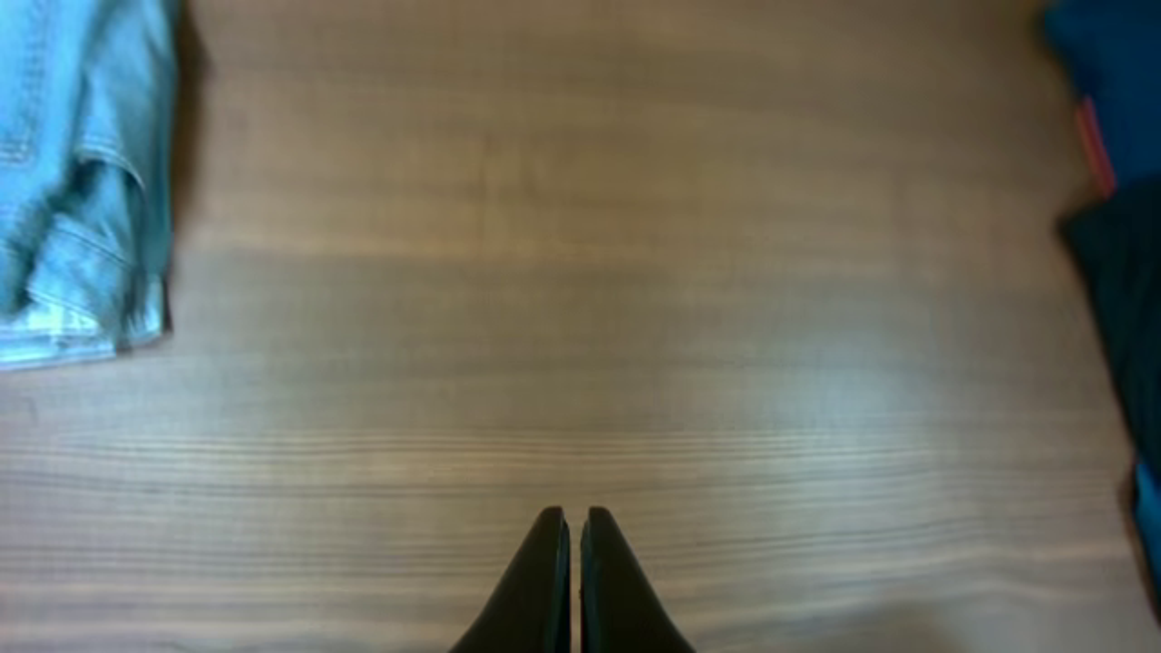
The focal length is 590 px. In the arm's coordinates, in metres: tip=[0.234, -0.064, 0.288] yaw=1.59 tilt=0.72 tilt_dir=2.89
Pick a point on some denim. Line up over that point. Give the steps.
Denim: at (86, 48)
Going straight down, the gripper lands at: (472, 481)
Offset right in the picture: about -0.239 m
Offset up in the picture: about 0.246 m
Picture right, in the arm's axes = (cos(yaw), sin(yaw)) = (cos(1.59), sin(1.59)) = (-0.019, 1.000)
Picture up, in the arm's axes = (-sin(yaw), cos(yaw)) = (-1.000, -0.019)
Move = offset right * picture right + offset up * picture up = -0.239 * (-0.019, 1.000) + 0.246 * (-1.000, -0.019) = (-0.241, -0.244) m
New position = tip + move = (0.234, -0.064) + (-0.241, -0.244) = (-0.007, -0.308) m
Length of the move = sqrt((-0.241)^2 + (-0.244)^2) = 0.343 m
Lined up before moving (within 0.02 m)? 0.343 >= 0.02, so no
